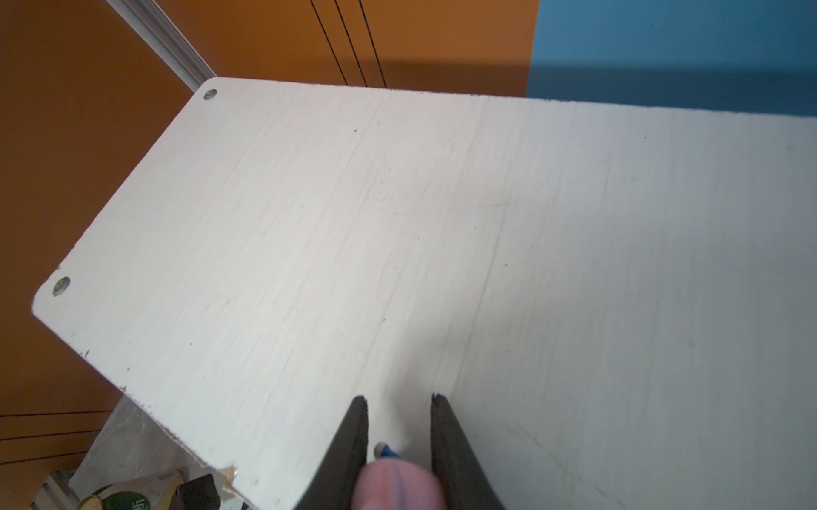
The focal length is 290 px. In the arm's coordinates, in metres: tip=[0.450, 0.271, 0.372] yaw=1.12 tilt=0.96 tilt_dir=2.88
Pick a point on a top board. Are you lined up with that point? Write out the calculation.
Top board: pixel (557, 262)
Going straight down, the gripper lands at: (407, 411)
Offset right in the image ≈ 0.060 m
Offset up in the image ≈ 0.049 m
Image right, in the arm's axes = (cos(yaw), sin(yaw)) = (cos(1.12), sin(1.12)) = (0.436, 0.900)
Image up, in the arm's axes = (-sin(yaw), cos(yaw)) = (-0.900, 0.436)
Move = offset right · image right + offset up · image up = 0.060 · (0.436, 0.900) + 0.049 · (-0.900, 0.436) = (-0.018, 0.075) m
Goal = tip + move = (0.450, 0.271) + (-0.018, 0.075) = (0.432, 0.346) m
Length of the move = √((-0.018)² + 0.075²) = 0.077 m
Lined up (within 0.02 m)? 0.077 ≥ 0.02, so no
